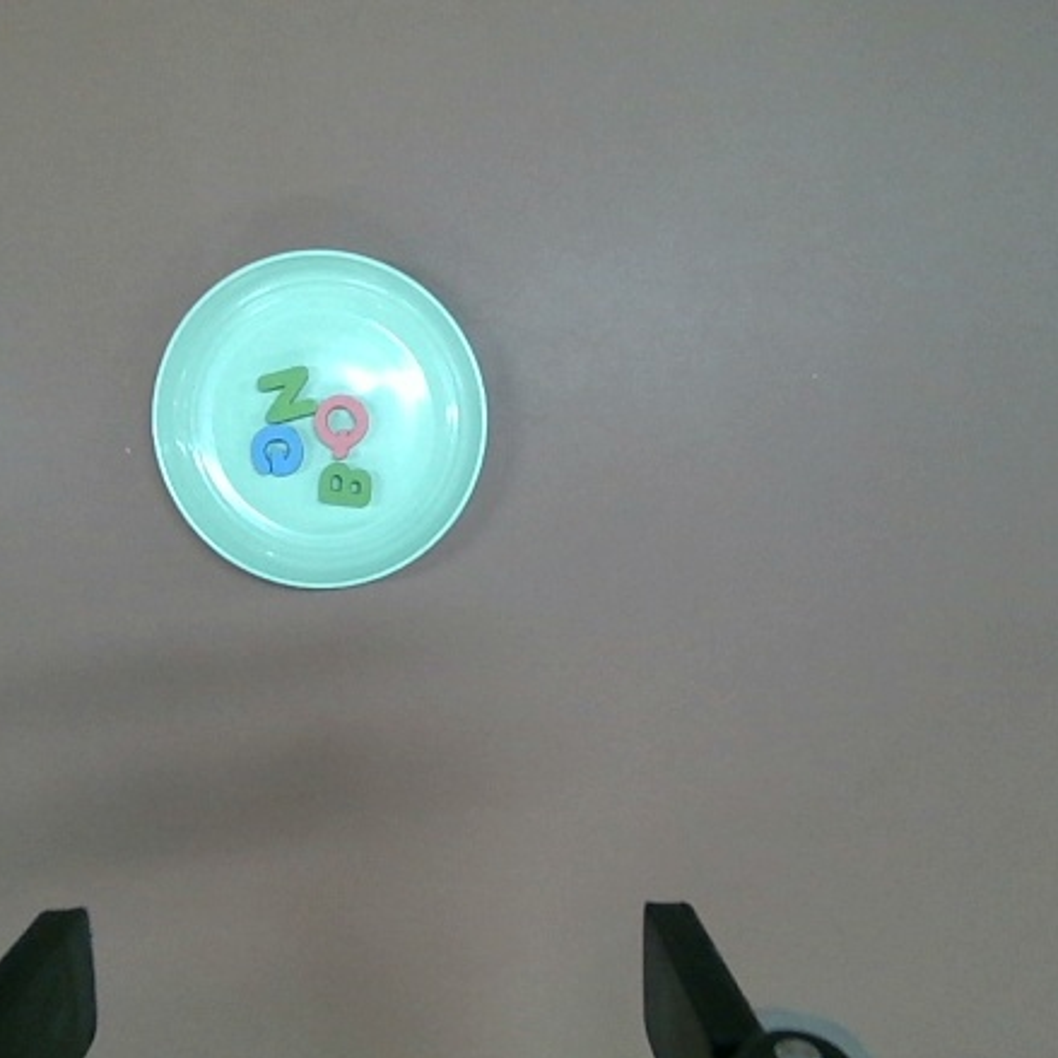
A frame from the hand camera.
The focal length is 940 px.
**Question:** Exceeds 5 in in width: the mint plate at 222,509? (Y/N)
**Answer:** Y

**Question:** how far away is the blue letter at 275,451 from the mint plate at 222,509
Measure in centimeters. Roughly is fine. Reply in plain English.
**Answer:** The estimated distance from the blue letter at 275,451 to the mint plate at 222,509 is 5 cm.

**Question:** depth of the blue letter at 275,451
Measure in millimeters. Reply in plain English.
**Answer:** The camera sees the blue letter at 275,451 at a depth of 574 mm.

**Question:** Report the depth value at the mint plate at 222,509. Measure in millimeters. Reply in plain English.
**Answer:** From the lens, the mint plate at 222,509 is about 573 mm away.

